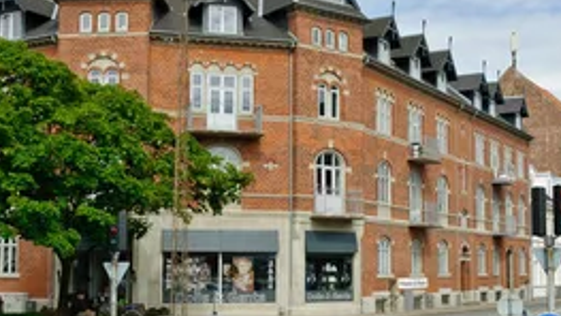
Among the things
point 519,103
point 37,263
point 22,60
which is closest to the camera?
point 22,60

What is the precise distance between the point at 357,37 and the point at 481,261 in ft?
65.1

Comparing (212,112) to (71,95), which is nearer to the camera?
(71,95)

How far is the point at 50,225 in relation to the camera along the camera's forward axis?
2757 cm

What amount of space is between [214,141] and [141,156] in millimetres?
12258

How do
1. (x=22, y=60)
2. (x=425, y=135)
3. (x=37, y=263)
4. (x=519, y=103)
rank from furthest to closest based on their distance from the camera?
(x=519, y=103)
(x=425, y=135)
(x=37, y=263)
(x=22, y=60)

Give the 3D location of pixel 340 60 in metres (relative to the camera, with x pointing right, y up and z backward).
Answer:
(2.50, 4.06, -44.55)

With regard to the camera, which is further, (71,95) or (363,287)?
(363,287)

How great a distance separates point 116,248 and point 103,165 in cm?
268

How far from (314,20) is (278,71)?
276cm

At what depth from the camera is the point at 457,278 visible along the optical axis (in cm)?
5643

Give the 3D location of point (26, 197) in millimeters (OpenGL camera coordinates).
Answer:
(-6401, -986, -27248)

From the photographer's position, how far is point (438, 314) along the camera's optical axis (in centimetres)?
4393

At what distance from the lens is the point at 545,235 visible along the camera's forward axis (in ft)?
61.1

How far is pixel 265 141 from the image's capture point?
42770mm

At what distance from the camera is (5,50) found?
96.0 feet

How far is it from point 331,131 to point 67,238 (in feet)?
60.0

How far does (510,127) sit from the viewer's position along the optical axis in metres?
65.7

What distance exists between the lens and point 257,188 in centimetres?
4262

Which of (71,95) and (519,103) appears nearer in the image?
(71,95)

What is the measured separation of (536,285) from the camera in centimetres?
6981

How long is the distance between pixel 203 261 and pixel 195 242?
962mm

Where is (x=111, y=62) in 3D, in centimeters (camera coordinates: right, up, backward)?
(-651, 367, -4137)
